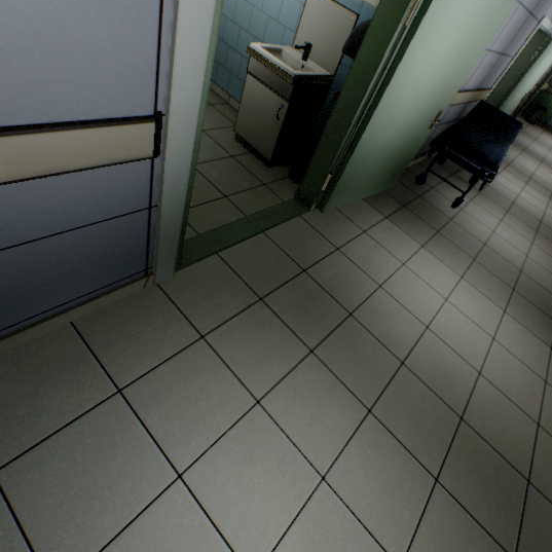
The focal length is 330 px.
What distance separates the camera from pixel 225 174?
3.17 m

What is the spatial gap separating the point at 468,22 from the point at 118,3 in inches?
104

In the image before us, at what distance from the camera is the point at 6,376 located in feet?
5.35

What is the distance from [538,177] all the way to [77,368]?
8.66 m

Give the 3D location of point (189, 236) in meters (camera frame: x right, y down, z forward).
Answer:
(-0.64, -0.30, 2.52)

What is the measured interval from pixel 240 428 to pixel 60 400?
2.80 feet

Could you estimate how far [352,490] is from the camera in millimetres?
1746

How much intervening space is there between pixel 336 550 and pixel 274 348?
1.01 m

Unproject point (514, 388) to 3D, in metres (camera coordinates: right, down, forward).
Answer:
(1.89, 0.88, 2.54)

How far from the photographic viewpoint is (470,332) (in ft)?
9.17

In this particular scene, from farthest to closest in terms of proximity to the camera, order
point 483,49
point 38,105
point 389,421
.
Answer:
point 483,49, point 389,421, point 38,105

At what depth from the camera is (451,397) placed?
2302mm

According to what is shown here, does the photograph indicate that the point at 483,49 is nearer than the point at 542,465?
No

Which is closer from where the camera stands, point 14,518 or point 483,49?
point 14,518

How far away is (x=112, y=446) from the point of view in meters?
1.58

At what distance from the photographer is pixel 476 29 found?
249 centimetres

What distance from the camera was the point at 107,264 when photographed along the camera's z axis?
177cm

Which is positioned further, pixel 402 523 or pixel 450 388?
pixel 450 388

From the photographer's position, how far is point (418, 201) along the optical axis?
409 centimetres

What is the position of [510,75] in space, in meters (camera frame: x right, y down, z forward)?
(4.64, -3.97, 5.99)

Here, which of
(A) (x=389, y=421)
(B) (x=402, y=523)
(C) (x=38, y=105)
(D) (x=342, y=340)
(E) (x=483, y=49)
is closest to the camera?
(C) (x=38, y=105)

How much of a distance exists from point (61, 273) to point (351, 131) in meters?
2.24

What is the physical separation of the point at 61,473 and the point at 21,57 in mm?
1534
